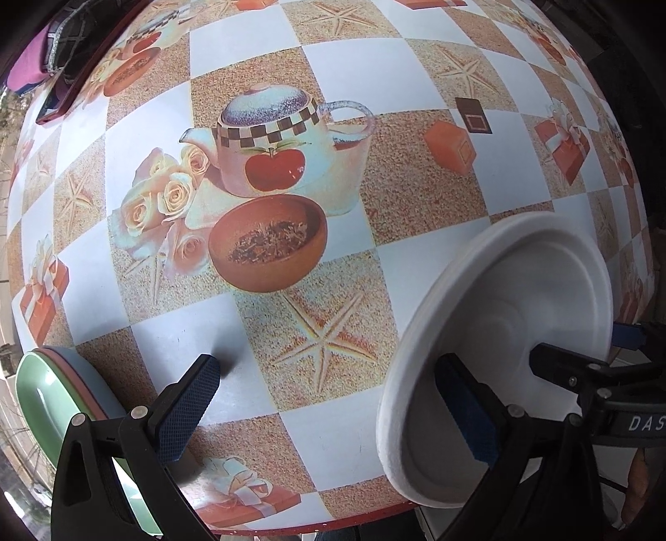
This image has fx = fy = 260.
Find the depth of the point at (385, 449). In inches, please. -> 2.6 inches
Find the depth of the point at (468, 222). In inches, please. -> 4.3 inches
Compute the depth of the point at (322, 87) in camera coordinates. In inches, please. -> 4.0 inches
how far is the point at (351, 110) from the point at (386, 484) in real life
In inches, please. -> 8.2 inches
